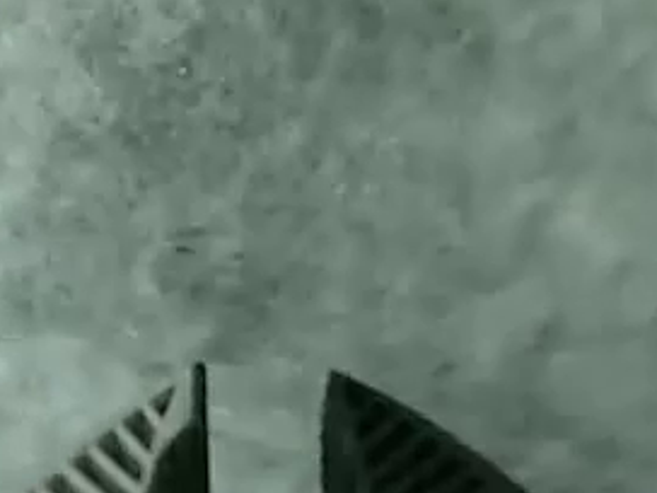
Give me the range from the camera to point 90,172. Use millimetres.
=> Roughly 132 mm
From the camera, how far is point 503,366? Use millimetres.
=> Roughly 136 mm
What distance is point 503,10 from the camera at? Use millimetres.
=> Roughly 129 mm
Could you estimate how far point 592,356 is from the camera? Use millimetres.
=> Roughly 136 mm
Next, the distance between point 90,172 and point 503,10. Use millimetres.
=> Roughly 53 mm
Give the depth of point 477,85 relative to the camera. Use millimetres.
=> Roughly 131 mm
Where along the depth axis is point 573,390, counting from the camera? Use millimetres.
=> Roughly 137 mm
